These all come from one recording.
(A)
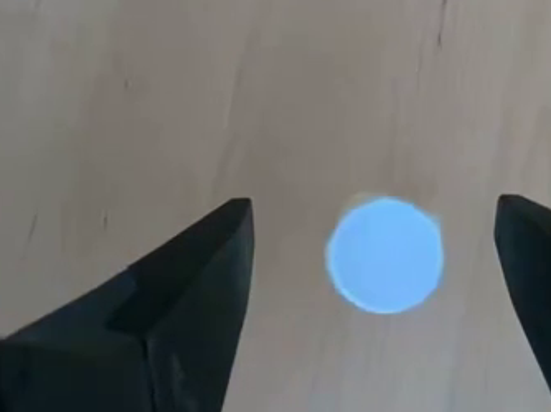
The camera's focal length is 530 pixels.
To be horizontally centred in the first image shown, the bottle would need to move left.
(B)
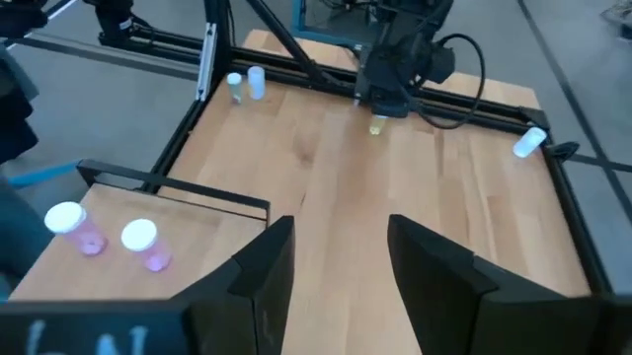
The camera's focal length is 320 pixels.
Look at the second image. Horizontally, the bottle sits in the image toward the left.
